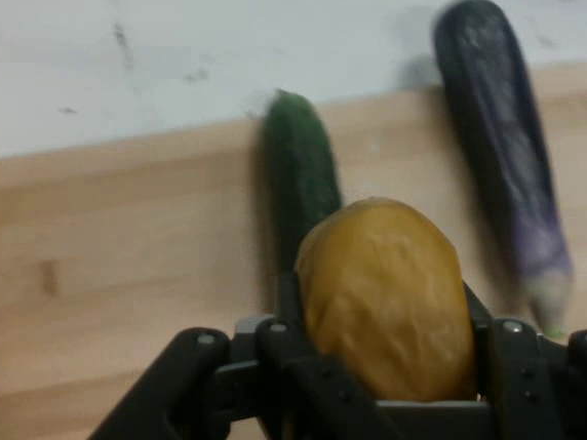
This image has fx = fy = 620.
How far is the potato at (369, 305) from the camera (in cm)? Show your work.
Physical span ≈ 3.9 cm
Opposite edges: (303, 316), (464, 291)
Span in pixels = sqrt((464 - 303)^2 + (316 - 291)^2) = 163 px
Depth = focal length * physical span / span in pixels = 620 * 3.9 / 163 = 14.8 cm
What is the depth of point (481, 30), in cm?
34.0
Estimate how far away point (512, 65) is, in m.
0.34
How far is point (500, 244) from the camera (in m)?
0.33
